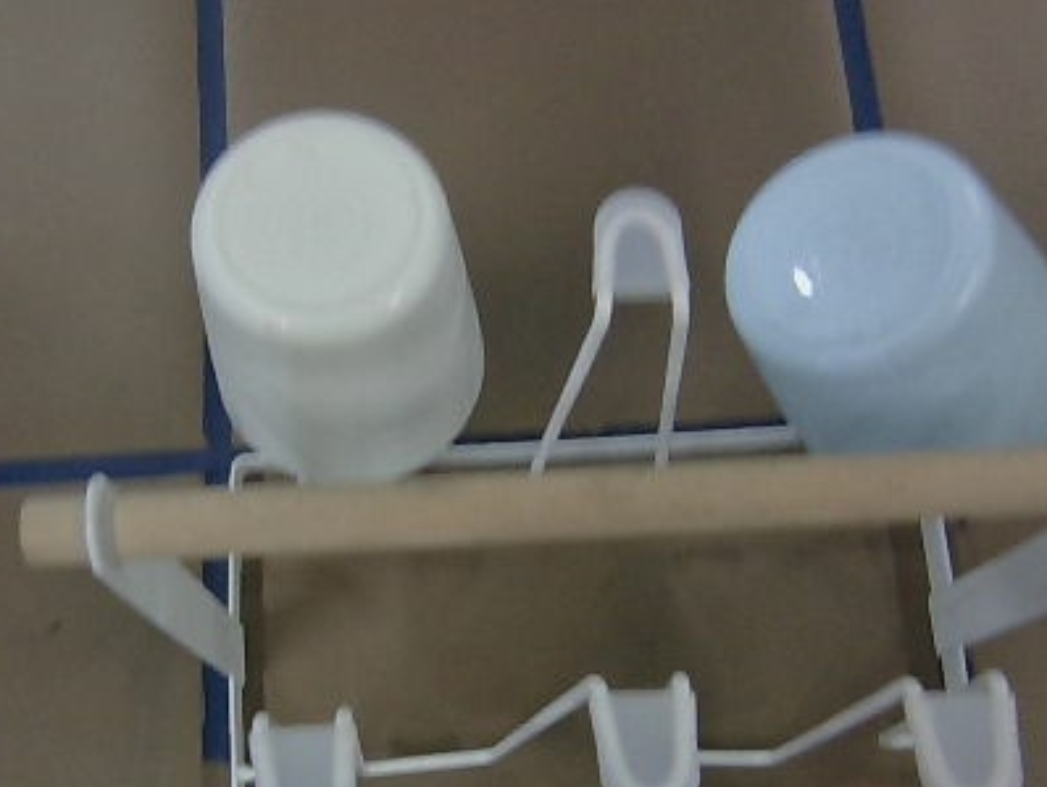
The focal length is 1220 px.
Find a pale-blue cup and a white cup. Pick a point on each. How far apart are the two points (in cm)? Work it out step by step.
Pale-blue cup: at (906, 325), depth ~ 26.1 cm
White cup: at (335, 296), depth ~ 26.3 cm
Offset in the image plane ~ 12.2 cm
Depth offset = 26.3 - 26.1 = 0.2 cm
Distance = sqrt(offset in the image plane**2 + depth offset**2) = sqrt(12.2**2 + 0.2**2) = 12.2 cm
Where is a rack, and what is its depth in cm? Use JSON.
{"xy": [643, 759], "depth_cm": 23.6}
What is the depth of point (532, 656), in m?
0.402
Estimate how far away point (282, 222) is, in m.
0.268
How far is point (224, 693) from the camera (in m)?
0.406
